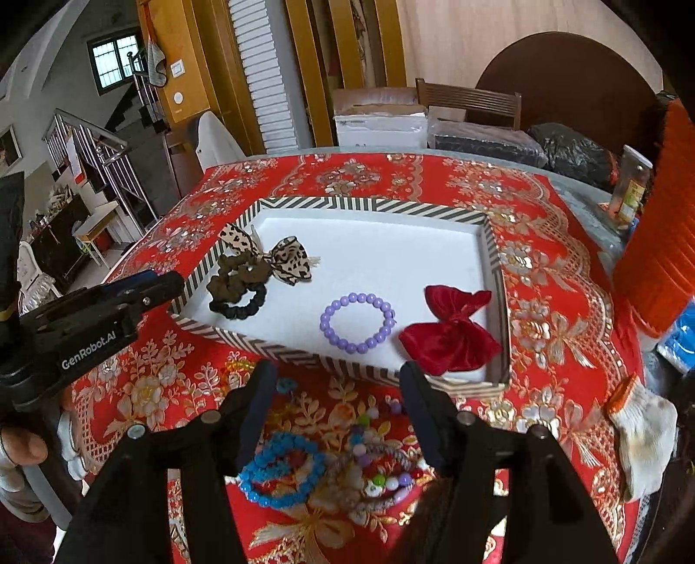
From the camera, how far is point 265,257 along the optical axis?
30.0 cm

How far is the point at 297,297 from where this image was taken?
0.918ft

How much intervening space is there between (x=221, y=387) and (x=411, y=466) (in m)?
0.18

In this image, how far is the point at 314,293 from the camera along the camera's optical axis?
281 mm

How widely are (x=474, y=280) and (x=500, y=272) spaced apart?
41 millimetres

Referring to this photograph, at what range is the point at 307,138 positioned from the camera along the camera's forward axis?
1162mm

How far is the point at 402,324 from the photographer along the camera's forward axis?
9.44 inches

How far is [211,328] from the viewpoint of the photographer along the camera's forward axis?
22.5 cm

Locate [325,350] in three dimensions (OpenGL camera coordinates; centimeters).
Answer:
(-0.9, -4.8, -23.4)

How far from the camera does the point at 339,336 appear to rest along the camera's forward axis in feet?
0.79

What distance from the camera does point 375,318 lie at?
0.819 ft

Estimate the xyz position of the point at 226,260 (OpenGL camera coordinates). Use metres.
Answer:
(-0.121, 0.040, -0.276)

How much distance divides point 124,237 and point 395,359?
3088 mm

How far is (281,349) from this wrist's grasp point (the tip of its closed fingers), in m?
0.09

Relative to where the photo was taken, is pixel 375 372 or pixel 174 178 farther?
pixel 174 178

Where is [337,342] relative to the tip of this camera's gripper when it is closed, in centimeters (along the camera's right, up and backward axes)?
(0.0, -0.4, -10.8)

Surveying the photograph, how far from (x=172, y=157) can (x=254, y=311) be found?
1.37 meters

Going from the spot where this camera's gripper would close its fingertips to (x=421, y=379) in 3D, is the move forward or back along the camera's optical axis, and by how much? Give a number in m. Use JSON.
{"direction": "back", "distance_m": 0.032}

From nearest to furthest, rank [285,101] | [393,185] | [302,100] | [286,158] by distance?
[393,185], [286,158], [285,101], [302,100]

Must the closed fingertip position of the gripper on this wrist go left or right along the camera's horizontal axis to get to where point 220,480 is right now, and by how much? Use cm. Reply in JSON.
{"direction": "left", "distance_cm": 3.0}

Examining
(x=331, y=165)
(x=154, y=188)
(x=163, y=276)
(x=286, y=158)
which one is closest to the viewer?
(x=163, y=276)

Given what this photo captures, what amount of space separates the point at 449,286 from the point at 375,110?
77.0cm

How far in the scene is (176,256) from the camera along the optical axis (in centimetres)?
38.9

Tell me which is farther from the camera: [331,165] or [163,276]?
[331,165]

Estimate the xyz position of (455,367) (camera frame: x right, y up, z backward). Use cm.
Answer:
(9.0, -5.3, -18.0)

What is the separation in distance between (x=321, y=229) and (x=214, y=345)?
20.4 centimetres

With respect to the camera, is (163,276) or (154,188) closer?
(163,276)
